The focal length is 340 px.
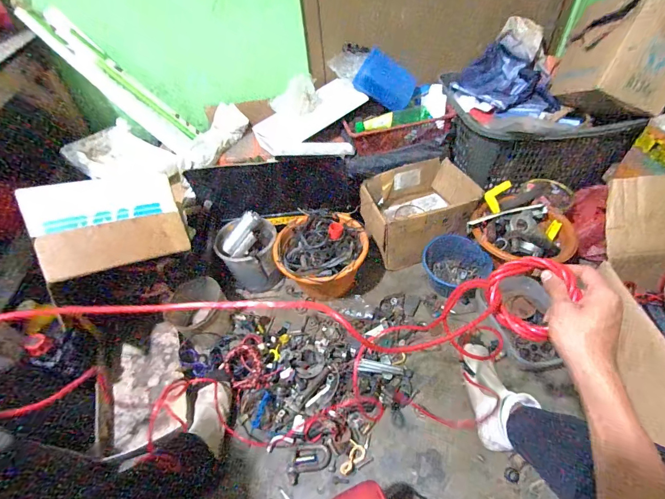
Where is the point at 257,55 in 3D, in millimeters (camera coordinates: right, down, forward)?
(-259, -678, 1227)

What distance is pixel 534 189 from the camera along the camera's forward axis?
990 millimetres

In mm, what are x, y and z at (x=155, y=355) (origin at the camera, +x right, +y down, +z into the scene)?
(-469, 283, 917)

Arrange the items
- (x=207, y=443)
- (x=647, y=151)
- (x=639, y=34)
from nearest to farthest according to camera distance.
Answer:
1. (x=207, y=443)
2. (x=639, y=34)
3. (x=647, y=151)

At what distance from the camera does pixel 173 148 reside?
1131 millimetres

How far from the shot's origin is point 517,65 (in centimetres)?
107.4

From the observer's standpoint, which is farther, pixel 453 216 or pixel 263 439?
pixel 453 216

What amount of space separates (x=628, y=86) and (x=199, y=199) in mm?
1157

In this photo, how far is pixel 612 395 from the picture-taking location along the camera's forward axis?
307 mm

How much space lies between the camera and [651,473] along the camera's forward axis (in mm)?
277

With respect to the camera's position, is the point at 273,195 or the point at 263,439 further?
the point at 273,195

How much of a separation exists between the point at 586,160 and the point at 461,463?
35.42 inches

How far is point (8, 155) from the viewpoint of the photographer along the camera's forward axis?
32.85 inches

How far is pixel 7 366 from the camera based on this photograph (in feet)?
2.260

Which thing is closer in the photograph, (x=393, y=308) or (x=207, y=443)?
(x=207, y=443)

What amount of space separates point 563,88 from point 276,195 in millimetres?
908

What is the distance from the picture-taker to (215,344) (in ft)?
2.909

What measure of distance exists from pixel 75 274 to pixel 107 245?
0.081m

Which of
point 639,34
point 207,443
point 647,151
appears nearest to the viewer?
point 207,443

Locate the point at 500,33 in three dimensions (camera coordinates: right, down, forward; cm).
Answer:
(54.3, -69.6, 109.9)

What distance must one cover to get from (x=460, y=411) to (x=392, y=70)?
935 millimetres

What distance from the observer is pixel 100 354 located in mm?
883

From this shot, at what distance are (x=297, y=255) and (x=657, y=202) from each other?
843 millimetres
